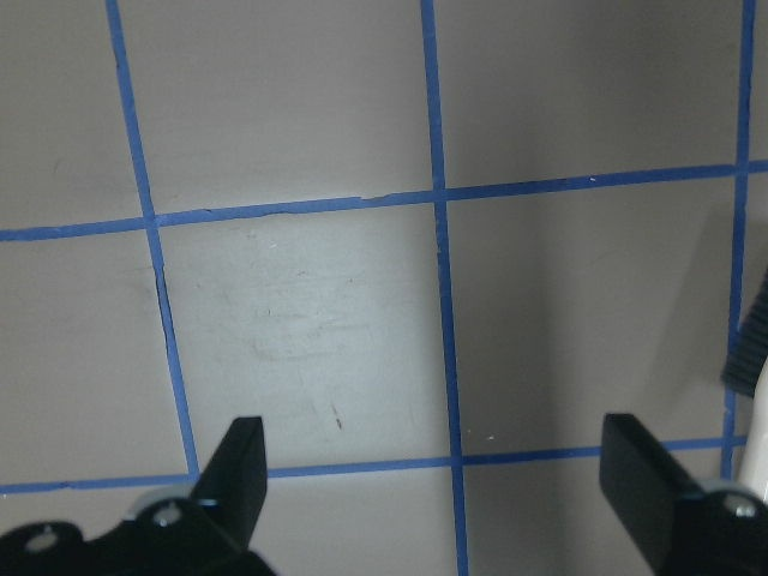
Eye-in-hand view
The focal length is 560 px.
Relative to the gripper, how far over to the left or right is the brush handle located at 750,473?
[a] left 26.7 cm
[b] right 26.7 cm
b
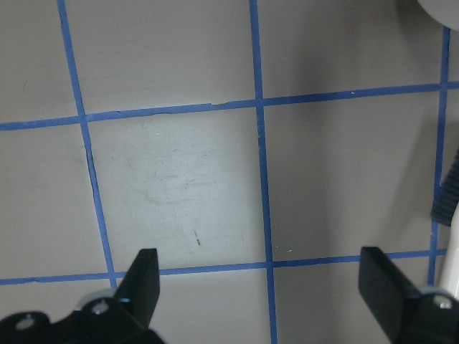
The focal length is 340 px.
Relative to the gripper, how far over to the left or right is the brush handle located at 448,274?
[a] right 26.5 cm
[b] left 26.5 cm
a
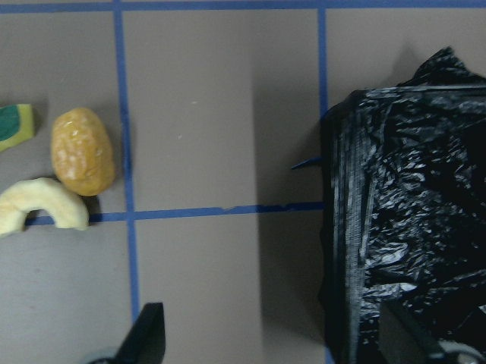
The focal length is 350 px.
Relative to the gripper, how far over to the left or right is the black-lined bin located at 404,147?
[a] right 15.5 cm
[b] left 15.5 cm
a
